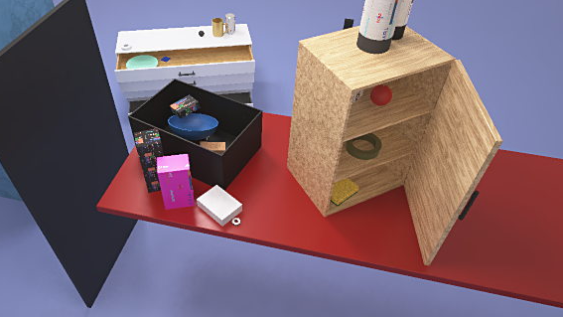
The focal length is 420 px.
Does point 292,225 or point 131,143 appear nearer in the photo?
point 292,225

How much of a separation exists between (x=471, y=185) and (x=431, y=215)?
0.238 meters

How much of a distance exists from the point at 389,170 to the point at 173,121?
0.788m

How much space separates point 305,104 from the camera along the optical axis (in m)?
1.241

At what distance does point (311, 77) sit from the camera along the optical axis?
1.162 metres

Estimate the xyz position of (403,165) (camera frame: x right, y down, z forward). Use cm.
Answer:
(40.4, 2.4, 143.8)

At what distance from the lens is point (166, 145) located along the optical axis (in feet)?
4.585

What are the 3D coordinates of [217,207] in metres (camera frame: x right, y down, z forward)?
(-0.203, 0.154, 1.317)

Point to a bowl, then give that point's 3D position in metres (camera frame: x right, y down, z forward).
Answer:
(193, 124), at (-0.329, -0.125, 1.536)

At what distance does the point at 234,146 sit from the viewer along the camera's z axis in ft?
4.438

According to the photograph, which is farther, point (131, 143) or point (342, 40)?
point (131, 143)

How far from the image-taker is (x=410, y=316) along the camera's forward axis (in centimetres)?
203.8

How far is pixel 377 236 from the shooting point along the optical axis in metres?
1.319

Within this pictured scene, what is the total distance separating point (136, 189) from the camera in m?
1.390

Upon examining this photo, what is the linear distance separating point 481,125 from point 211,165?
2.521 feet

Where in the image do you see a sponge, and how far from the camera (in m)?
(343, 191), 1.396 m

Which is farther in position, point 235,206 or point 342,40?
point 235,206

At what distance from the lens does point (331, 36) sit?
3.908 feet

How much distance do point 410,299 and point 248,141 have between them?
124.5cm
